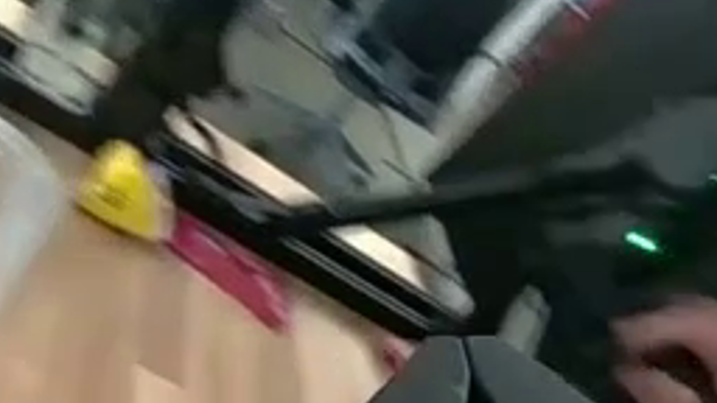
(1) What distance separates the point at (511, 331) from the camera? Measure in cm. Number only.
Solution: 79.6
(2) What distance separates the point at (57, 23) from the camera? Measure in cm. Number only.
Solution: 76.0
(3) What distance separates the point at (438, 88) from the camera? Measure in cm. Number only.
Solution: 345.2
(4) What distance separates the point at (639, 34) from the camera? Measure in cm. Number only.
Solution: 340.9
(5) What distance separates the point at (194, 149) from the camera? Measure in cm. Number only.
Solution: 75.4
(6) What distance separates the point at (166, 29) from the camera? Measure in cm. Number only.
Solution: 63.9
